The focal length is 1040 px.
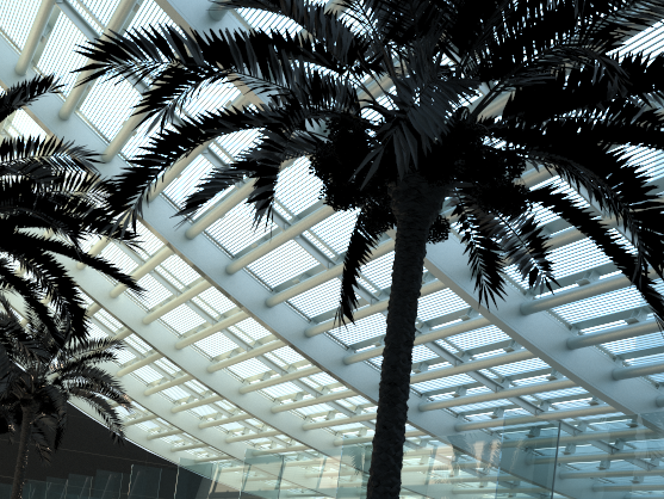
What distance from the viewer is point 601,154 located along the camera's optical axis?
7.69 m

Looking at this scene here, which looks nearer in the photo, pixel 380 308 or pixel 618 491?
pixel 618 491

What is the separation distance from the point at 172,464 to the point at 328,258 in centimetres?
2218

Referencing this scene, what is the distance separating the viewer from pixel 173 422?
31.4m

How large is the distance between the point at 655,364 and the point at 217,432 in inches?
755

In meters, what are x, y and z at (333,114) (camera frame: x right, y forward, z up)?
(0.02, 7.77, 0.92)

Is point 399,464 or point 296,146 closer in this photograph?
point 399,464

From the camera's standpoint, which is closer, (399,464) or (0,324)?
(399,464)

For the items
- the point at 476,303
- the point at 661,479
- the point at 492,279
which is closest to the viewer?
the point at 661,479

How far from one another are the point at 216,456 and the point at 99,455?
14.7 feet

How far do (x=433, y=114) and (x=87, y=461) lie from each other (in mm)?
32312

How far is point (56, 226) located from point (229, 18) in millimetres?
3978

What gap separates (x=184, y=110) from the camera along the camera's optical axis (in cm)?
1720

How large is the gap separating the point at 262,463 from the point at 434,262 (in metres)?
3.97

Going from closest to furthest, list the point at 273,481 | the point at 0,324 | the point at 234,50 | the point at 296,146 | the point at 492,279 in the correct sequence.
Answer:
the point at 234,50 → the point at 296,146 → the point at 492,279 → the point at 273,481 → the point at 0,324

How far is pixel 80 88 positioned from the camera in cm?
1810

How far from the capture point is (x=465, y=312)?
1713 centimetres

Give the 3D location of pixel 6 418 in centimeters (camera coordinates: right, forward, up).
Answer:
(-970, 3118, -496)

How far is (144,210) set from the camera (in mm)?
19688

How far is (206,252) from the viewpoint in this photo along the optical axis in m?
20.0

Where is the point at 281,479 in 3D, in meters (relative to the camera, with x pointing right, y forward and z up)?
(-0.64, 12.76, -2.80)

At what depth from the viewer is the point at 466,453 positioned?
8.98m

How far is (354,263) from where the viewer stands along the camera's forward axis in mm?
10020
